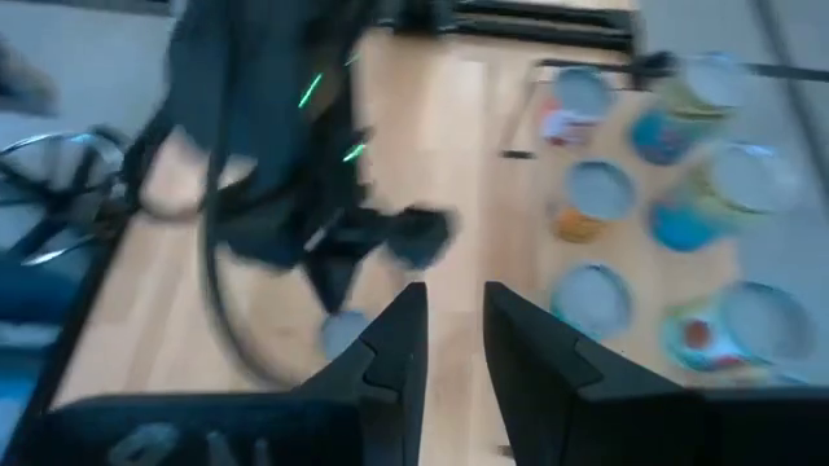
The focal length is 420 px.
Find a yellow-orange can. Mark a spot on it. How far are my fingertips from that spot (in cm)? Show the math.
Where the fingertips would meet: at (453, 301), depth ≈ 10.9 cm
Yellow-orange can: at (600, 188), depth ≈ 38.3 cm
Forward = object depth − fingertip depth = 38.3 − 10.9 = 27.4 cm
Right of the fingertips ≈ 16.2 cm
Down from the fingertips ≈ -5.7 cm
Total distance = √(forward² + right² + down²) = √(27.4² + 16.2² + (-5.7)²) = 32.3 cm
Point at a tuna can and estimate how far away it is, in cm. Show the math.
Location: (591, 295)
Edges: (561, 279), (630, 320)
Size in the image = √((630 − 561)² + (320 − 279)²) = 80 px
Real size ≈ 6.6 cm
Distance = focal length × real size / size in the image = 420 × 6.6 / 80 = 34.6 cm
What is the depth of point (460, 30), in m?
0.727
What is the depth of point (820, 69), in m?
1.892
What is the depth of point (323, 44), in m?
0.208
